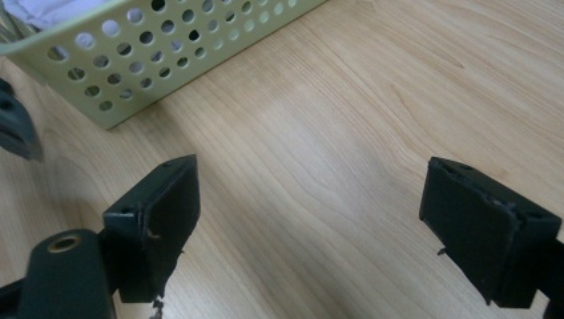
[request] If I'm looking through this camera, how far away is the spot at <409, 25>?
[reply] Approx. 9.9 inches.
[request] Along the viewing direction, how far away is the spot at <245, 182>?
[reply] Approx. 7.4 inches.
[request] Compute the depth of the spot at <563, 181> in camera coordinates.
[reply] Approx. 7.3 inches.
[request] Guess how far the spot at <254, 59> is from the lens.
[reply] Approx. 9.3 inches.
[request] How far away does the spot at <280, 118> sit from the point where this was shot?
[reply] Approx. 8.3 inches.
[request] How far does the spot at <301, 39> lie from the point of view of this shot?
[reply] Approx. 9.7 inches.
